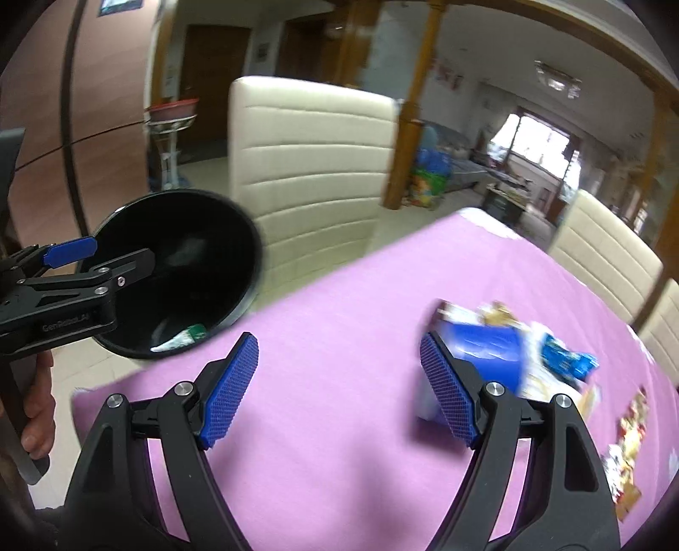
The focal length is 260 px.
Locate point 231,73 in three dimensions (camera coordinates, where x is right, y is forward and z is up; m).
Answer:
(-1.586, 2.786, 2.927)

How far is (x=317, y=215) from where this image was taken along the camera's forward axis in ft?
1.79

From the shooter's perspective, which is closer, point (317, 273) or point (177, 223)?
point (177, 223)

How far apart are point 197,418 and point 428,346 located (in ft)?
0.30

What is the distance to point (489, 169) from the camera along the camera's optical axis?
403.9 centimetres

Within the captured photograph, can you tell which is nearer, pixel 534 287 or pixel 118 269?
pixel 118 269

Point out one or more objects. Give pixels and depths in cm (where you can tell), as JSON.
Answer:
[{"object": "bench", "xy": [340, 331], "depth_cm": 22.0}, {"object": "blue cup", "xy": [488, 348], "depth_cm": 13.7}, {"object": "blue wrapper", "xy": [569, 360]}]

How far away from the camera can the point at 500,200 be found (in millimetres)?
2646

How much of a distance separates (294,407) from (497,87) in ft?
20.18

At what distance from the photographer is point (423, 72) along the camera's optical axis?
5.422 feet

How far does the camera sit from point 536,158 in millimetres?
3772

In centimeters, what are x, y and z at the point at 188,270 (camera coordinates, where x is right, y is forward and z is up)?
(-20.2, 31.1, 0.2)

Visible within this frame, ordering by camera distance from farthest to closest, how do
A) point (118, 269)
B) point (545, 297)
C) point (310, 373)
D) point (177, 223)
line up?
point (545, 297) > point (177, 223) > point (310, 373) > point (118, 269)

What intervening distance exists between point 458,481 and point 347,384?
115 millimetres

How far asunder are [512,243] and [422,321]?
37.6 centimetres

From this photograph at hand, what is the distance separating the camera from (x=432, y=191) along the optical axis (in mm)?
2442

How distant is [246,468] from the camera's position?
0.386ft

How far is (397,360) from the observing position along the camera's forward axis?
20.4 cm
